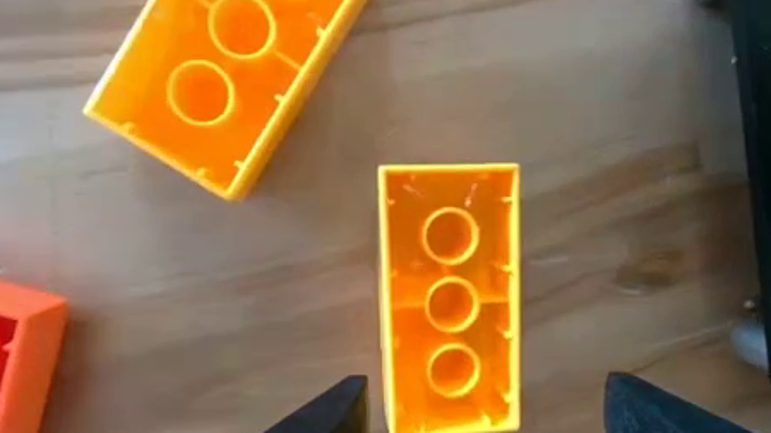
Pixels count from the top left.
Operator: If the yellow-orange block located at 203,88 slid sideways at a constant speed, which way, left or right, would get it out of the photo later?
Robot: Right.
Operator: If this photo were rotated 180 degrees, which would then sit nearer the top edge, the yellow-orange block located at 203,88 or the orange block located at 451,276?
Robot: The orange block.
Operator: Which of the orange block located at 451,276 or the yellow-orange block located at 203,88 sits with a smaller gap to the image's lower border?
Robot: The orange block.
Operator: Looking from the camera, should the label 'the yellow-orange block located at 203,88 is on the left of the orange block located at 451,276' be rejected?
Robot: No.
